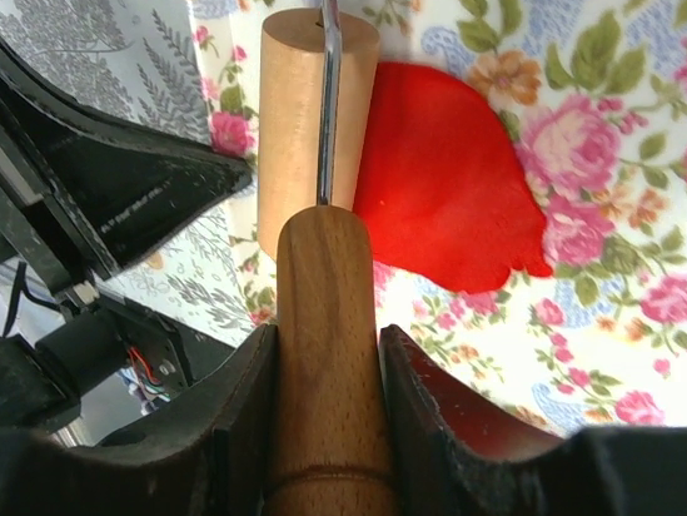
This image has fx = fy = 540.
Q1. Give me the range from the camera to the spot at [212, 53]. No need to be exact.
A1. Around 25 cm.

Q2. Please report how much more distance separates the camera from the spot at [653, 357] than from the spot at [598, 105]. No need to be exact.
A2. Around 3 cm.

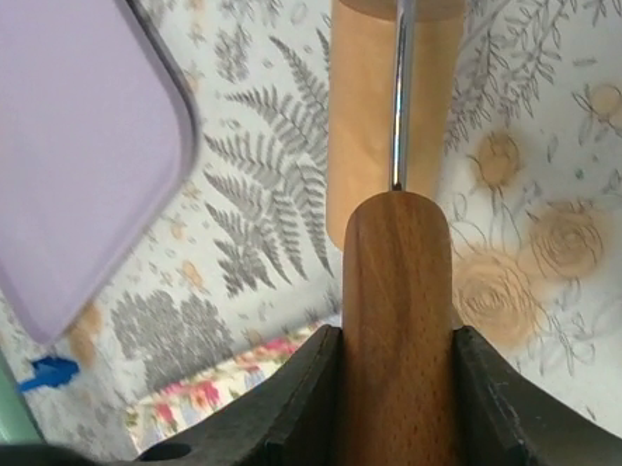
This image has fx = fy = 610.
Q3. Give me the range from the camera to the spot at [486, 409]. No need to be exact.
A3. Around 9 cm.

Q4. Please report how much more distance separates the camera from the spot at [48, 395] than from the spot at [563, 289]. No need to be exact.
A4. Around 36 cm.

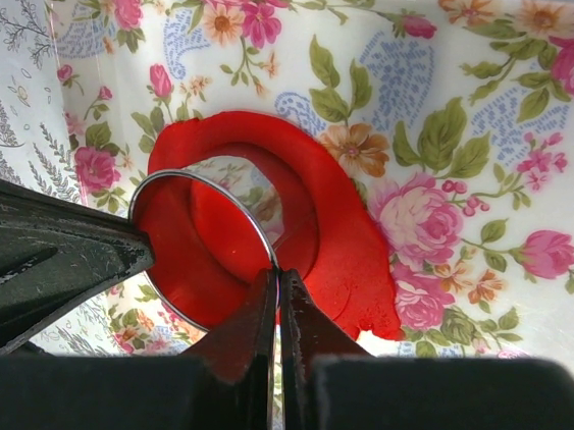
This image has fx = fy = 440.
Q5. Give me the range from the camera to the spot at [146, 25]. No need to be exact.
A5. Around 18 cm.

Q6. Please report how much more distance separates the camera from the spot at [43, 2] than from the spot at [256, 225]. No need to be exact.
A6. Around 6 cm.

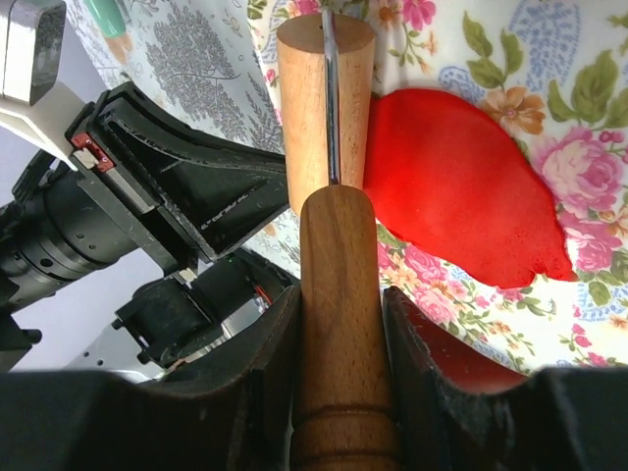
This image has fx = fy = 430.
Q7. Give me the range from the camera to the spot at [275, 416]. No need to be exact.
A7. Around 9 cm.

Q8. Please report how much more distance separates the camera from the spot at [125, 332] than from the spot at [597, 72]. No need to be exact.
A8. Around 33 cm.

